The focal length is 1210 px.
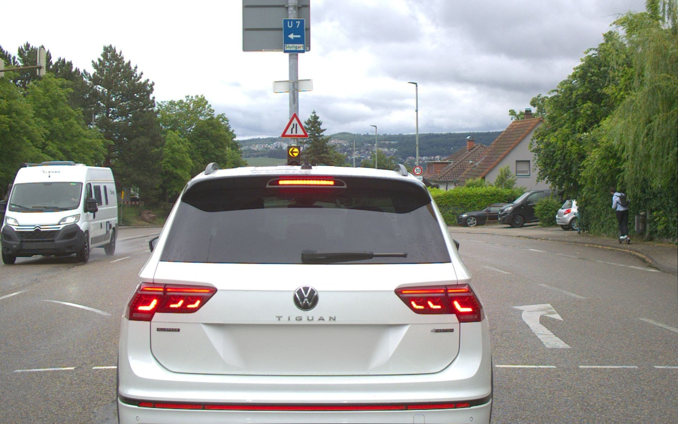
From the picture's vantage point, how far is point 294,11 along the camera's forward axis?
1398 inches

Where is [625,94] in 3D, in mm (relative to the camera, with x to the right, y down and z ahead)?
(9783, -3798, 40934)

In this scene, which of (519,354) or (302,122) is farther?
(302,122)

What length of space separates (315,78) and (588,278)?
1488 centimetres

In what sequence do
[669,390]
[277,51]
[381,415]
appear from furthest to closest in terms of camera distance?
[277,51]
[669,390]
[381,415]

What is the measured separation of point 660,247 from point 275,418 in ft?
108

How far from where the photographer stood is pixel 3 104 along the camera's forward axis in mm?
64580

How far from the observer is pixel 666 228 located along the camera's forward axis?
39877 mm

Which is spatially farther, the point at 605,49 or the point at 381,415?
the point at 605,49

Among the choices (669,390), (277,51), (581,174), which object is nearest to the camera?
(669,390)

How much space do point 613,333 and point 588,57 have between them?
36.7m

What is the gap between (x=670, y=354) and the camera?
11911mm

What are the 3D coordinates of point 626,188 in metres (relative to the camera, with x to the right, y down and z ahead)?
(9.53, -0.64, 39.86)

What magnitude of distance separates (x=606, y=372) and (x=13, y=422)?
5.20 metres

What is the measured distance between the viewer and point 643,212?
137 ft

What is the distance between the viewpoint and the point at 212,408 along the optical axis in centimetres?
524

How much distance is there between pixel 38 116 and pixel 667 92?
41548 millimetres

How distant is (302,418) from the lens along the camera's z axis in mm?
5222

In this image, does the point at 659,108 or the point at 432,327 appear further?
the point at 659,108

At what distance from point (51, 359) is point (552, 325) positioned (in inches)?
240

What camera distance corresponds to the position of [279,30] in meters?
35.5

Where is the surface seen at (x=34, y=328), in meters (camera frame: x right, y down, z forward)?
(-3.57, 1.41, 14.28)

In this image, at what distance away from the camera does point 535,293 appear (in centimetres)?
1914
